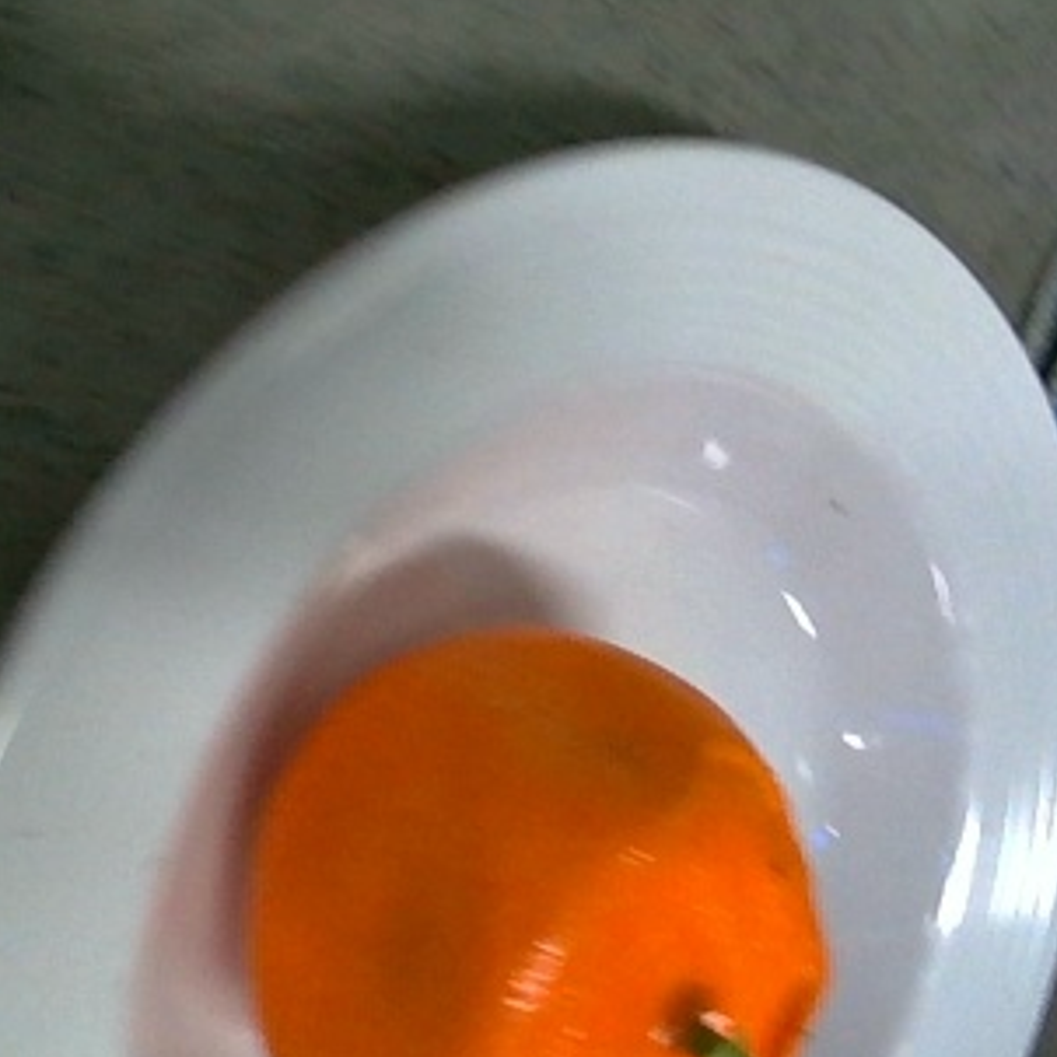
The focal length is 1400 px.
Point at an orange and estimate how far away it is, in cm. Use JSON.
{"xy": [537, 936], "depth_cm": 14.3}
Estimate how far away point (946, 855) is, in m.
0.24
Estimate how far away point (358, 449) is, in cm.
15.0
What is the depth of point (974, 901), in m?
0.24
